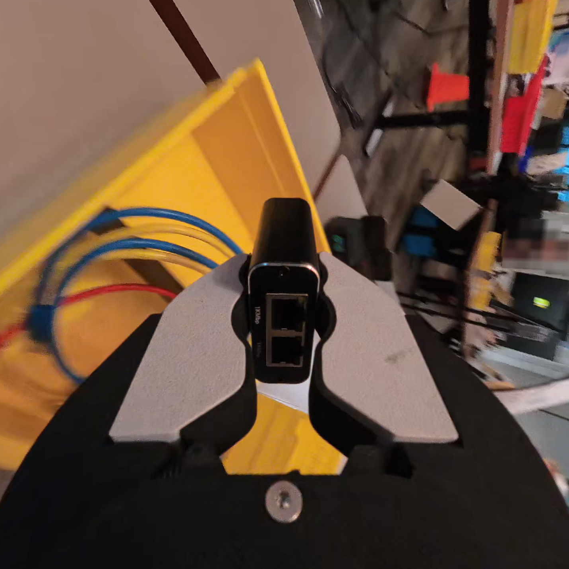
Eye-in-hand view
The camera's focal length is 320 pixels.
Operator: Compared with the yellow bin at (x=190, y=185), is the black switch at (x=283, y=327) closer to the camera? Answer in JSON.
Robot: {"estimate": true}
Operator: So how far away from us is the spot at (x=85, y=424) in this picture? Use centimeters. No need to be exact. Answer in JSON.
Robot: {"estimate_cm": 7}
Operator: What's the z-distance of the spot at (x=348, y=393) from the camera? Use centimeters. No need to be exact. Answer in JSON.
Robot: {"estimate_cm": 7}
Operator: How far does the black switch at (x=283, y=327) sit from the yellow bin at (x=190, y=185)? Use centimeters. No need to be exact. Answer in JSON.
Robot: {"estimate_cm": 25}
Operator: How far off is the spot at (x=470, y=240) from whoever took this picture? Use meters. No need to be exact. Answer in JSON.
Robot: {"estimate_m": 2.83}
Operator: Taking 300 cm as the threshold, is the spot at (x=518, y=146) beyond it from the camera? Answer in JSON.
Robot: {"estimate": false}
